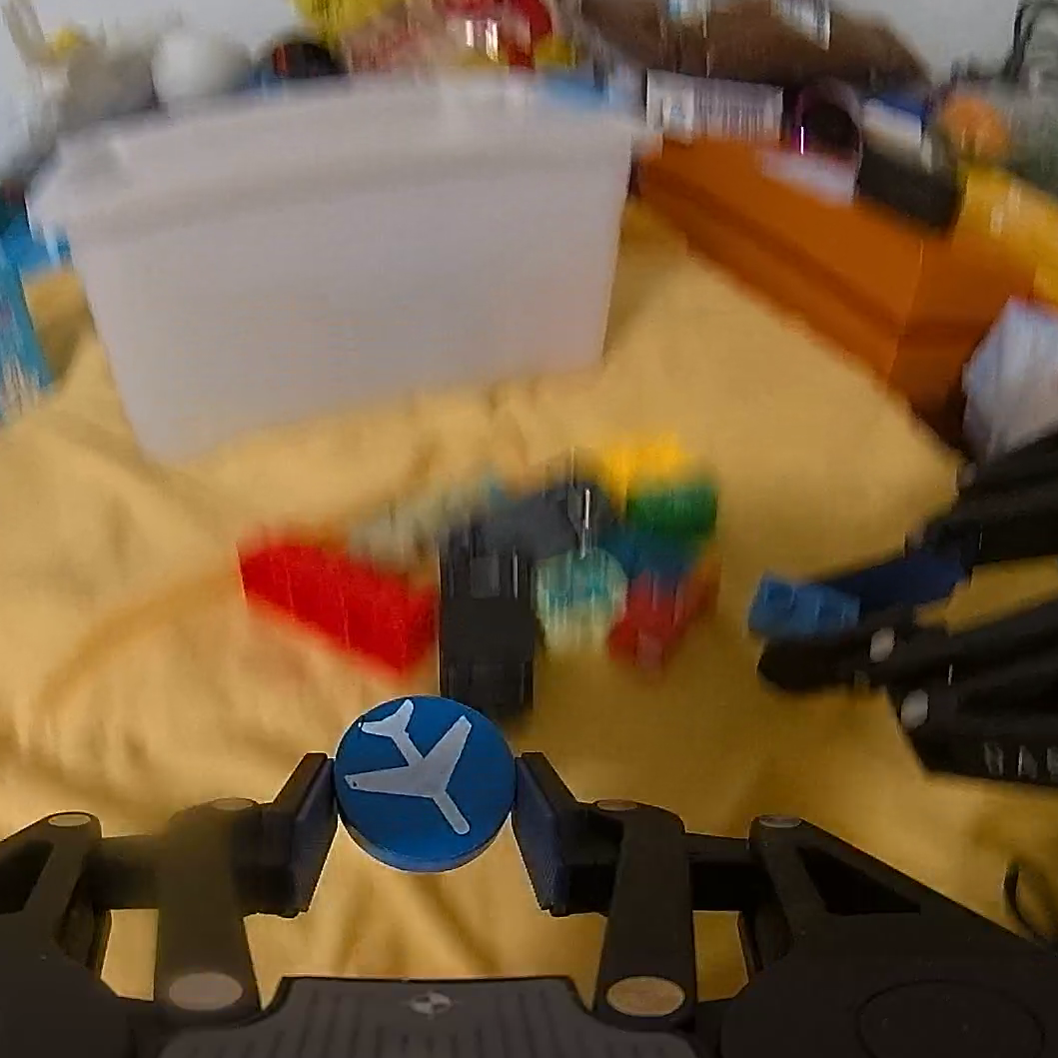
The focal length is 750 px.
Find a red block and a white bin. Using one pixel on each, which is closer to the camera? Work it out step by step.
Red block: pixel (339, 598), depth ≈ 24.2 cm
White bin: pixel (344, 254), depth ≈ 28.4 cm
Comparison: 24.2 < 28.4
Closer: red block
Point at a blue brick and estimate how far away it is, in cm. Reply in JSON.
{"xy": [803, 605], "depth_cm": 19.3}
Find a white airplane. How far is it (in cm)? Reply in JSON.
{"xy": [423, 783], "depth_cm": 14.1}
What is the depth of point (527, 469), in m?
0.319
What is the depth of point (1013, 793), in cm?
19.3
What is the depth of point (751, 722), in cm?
22.7
